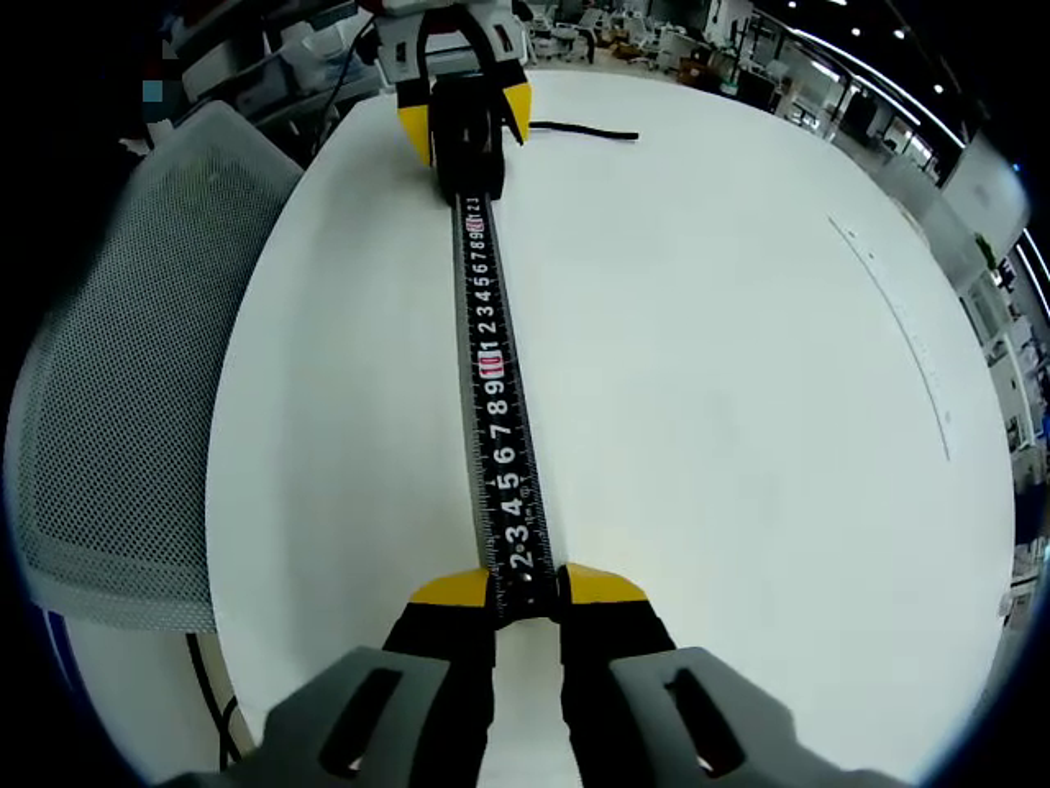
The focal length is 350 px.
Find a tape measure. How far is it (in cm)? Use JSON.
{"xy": [504, 480], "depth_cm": 12.7}
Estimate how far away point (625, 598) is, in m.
0.082
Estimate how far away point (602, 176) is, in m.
0.227
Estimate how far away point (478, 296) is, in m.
0.158
